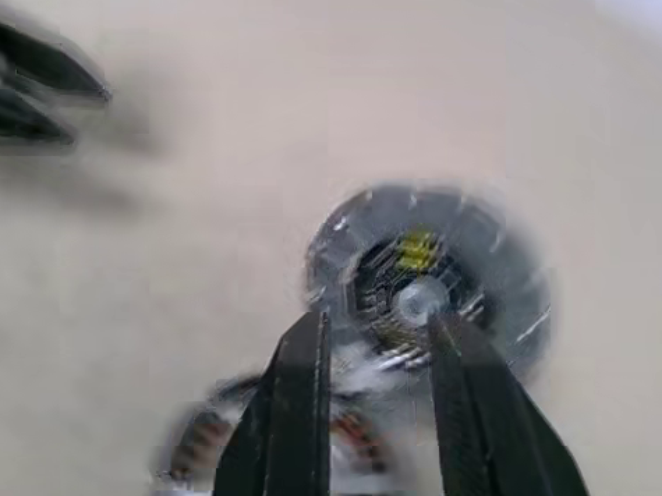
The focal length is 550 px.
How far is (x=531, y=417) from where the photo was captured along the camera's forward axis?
2.91 inches

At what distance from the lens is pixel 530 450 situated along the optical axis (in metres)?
0.069

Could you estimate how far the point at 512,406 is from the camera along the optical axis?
0.075m

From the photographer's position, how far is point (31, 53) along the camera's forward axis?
0.789 ft

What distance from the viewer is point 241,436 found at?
2.82 inches

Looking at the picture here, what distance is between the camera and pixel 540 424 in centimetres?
7.4

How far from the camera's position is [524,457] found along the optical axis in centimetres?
6.8

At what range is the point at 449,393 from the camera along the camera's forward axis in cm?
8.4

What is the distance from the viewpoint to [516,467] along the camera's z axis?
67 mm
